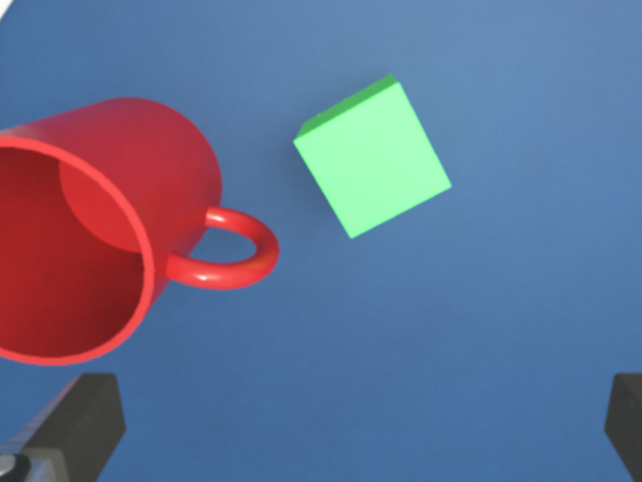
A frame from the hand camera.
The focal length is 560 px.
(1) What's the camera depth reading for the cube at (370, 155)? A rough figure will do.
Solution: 0.23 meters
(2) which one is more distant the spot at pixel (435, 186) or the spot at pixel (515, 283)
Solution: the spot at pixel (515, 283)
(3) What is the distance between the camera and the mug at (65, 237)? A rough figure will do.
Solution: 0.27 meters
